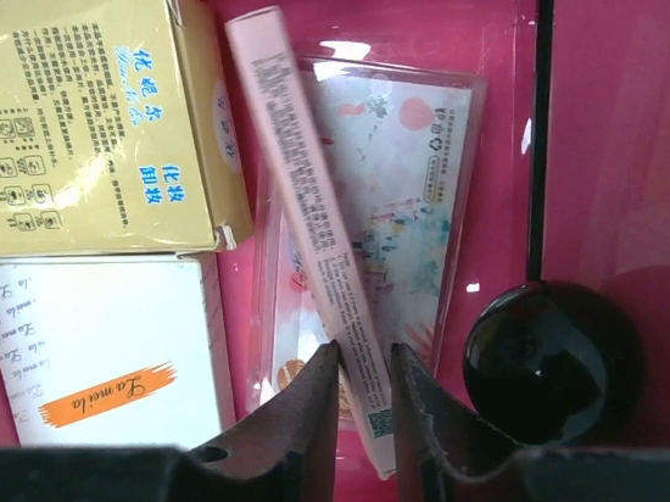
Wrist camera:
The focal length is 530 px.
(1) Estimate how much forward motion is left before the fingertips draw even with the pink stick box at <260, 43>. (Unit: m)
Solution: 0.043 meters
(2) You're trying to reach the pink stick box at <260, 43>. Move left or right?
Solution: left
